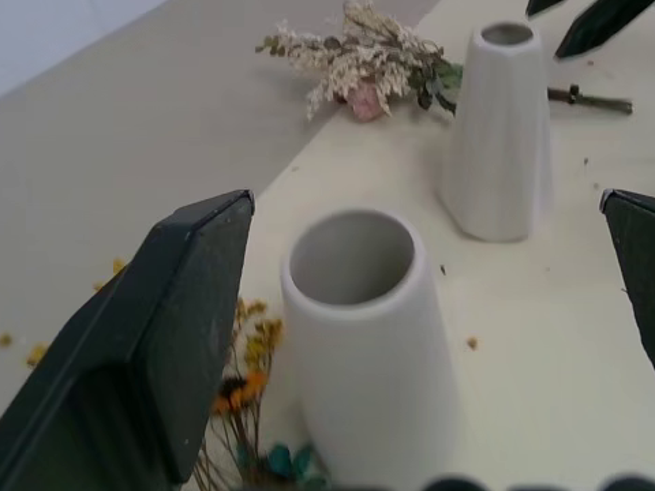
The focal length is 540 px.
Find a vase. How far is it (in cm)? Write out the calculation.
Pixel: (498, 194)
Edge pixels: (496, 23), (496, 240)
Size in pixels = 240 − 23 = 217 px
Real size ≈ 14.2 cm
Distance = focal length × real size ÷ size in pixels = 540 × 14.2 ÷ 217 = 35.3 cm
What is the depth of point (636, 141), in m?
0.432
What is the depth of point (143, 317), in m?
0.062
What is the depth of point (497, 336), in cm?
31.6
